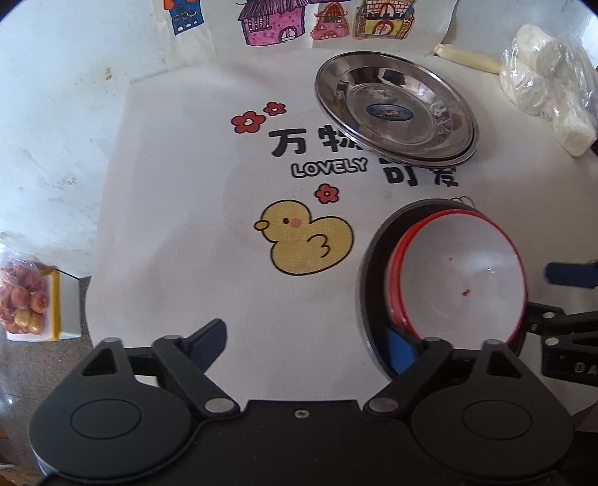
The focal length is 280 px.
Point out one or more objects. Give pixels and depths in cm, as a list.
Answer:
- red-rimmed bowls (459,273): 15.9 cm
- dark bowl (374,262): 14.7 cm
- steel plates (395,108): 24.6 cm

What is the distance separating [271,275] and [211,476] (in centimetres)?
16.2

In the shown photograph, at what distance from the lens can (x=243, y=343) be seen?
180mm

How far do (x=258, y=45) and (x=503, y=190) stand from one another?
0.33 metres

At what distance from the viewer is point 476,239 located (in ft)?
0.49

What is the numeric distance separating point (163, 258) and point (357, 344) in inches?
6.11

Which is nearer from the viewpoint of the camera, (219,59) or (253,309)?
(253,309)

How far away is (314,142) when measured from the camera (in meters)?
0.24

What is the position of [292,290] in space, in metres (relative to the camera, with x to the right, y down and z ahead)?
(-0.007, 0.023, 0.194)

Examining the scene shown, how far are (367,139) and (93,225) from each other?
2.154 ft

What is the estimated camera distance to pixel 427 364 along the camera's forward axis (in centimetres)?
7.7

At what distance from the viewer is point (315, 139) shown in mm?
237

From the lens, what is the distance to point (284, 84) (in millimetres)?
261

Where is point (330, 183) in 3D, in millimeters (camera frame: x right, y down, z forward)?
(22, -60, 223)

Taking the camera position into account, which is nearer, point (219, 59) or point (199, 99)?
point (199, 99)

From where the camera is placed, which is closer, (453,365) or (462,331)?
(453,365)

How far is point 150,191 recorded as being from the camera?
21.4cm

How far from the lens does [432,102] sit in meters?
0.25
